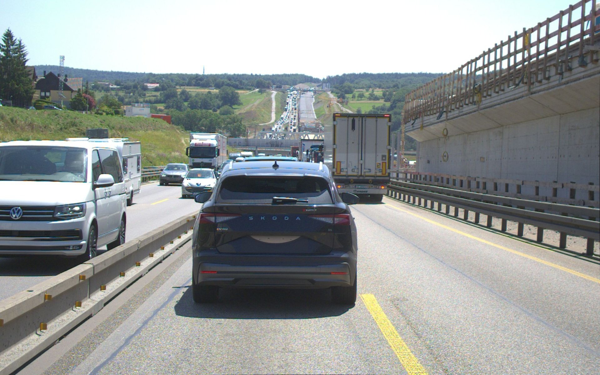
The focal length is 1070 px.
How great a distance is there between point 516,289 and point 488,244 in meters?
8.77

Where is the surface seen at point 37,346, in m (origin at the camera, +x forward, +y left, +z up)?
(8.35, 2.03, -1.26)

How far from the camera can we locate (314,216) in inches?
426

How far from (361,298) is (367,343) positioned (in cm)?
188

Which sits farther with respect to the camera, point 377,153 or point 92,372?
point 377,153

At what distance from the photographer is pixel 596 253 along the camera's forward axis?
2023 centimetres

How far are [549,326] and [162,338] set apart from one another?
12.6ft

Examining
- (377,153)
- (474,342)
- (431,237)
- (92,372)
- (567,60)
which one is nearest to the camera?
(92,372)

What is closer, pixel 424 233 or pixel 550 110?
pixel 424 233

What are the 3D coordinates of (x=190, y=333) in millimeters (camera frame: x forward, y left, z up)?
(10032, 1007, -1396)

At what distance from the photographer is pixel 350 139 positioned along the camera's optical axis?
47.6 metres

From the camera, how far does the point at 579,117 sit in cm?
3593

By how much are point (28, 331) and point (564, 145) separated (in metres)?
31.9

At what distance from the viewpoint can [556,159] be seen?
128ft

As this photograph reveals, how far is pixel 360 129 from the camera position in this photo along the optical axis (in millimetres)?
47592

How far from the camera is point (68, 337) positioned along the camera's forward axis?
366 inches

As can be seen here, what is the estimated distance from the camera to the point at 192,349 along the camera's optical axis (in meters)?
9.23

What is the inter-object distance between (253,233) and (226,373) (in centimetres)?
305

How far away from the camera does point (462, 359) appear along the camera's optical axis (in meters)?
8.71

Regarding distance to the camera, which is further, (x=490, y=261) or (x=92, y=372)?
(x=490, y=261)

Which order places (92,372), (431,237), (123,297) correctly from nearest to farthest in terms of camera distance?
(92,372)
(123,297)
(431,237)

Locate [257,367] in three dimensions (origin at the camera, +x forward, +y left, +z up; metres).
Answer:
(8.19, 0.31, -1.40)

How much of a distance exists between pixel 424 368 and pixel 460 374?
333 millimetres
